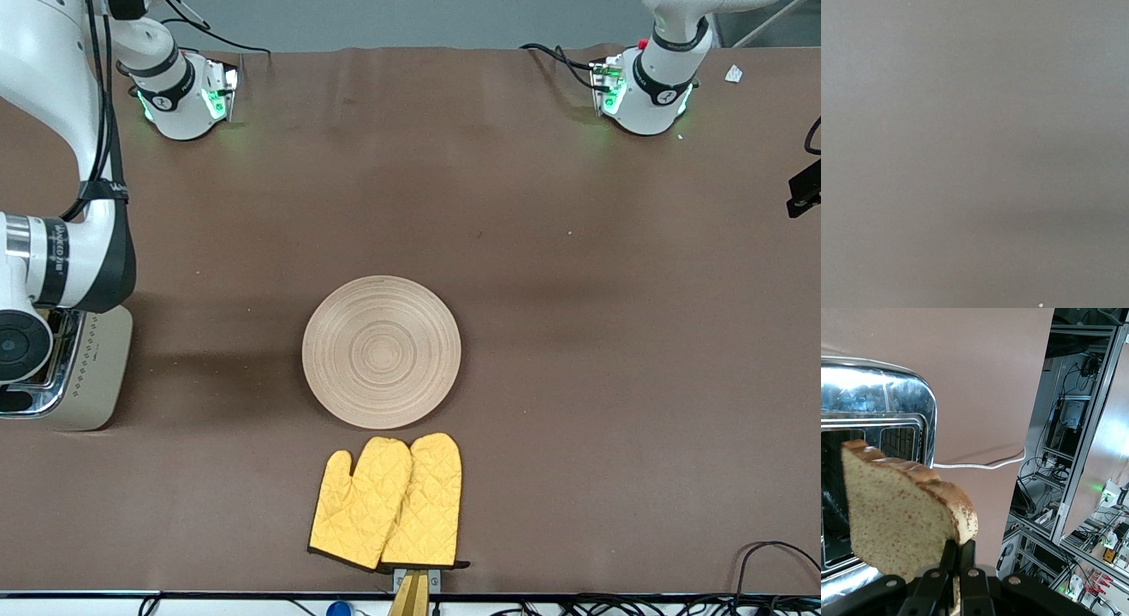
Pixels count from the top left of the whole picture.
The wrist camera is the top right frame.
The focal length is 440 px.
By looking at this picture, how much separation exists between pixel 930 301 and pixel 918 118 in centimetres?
27.4

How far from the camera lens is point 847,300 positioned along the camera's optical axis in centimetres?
62.4

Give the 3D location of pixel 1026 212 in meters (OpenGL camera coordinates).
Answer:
(0.072, -0.084, -0.626)

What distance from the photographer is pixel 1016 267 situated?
2.087 ft

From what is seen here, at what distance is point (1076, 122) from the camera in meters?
0.61

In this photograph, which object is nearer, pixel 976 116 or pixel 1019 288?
pixel 976 116

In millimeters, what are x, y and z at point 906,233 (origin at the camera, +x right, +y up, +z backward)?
(-99, -115, -617)

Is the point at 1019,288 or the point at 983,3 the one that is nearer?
the point at 983,3

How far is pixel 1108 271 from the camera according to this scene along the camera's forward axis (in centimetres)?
64.8

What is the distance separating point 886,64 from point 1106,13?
29.5cm

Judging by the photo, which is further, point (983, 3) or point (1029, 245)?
point (1029, 245)

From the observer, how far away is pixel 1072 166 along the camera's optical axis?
0.62 m

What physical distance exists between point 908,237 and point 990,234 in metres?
0.12

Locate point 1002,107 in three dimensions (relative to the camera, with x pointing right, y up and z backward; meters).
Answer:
(0.036, 0.063, -0.603)

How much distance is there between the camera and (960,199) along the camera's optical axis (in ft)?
2.02

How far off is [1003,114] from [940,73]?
103 mm

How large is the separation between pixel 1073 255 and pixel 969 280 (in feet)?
0.51

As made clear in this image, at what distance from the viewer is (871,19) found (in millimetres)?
576

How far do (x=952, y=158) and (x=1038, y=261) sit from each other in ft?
0.65

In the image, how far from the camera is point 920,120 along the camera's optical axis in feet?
1.96

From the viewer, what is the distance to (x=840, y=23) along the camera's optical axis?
1.880ft
